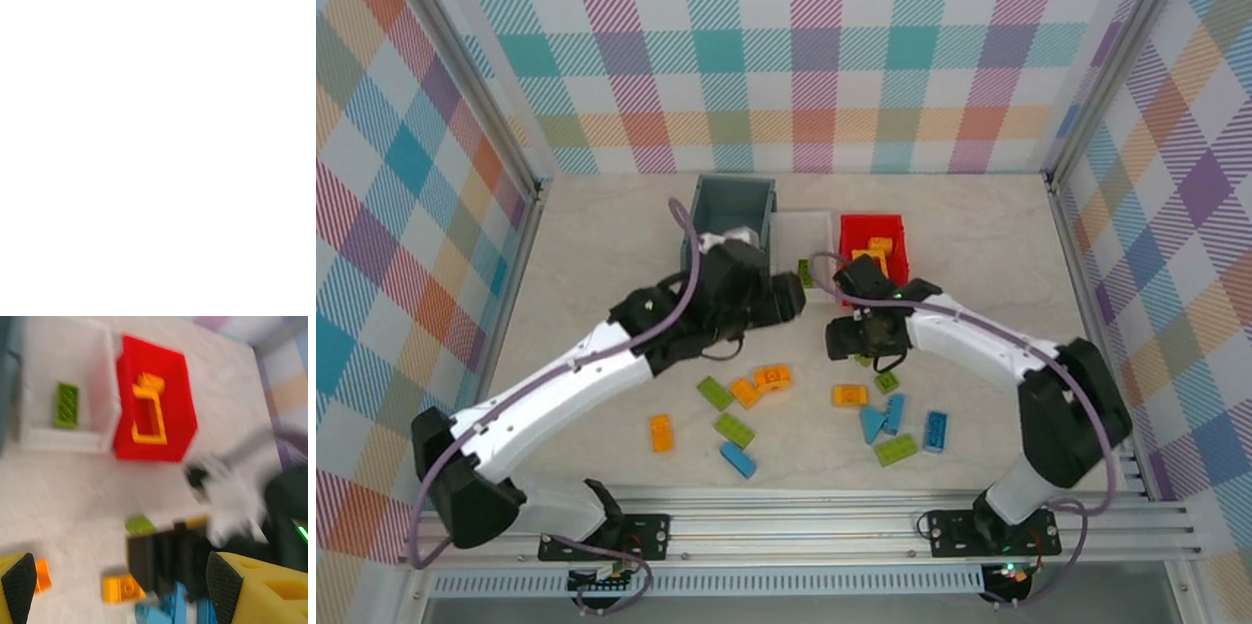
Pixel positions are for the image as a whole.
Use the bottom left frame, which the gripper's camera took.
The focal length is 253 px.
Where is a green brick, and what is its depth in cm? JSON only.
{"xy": [66, 405], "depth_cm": 36.4}
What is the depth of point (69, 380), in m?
0.394
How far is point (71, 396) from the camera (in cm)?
36.6
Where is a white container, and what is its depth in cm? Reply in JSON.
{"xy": [40, 439], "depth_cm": 31.1}
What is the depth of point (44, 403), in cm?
36.5
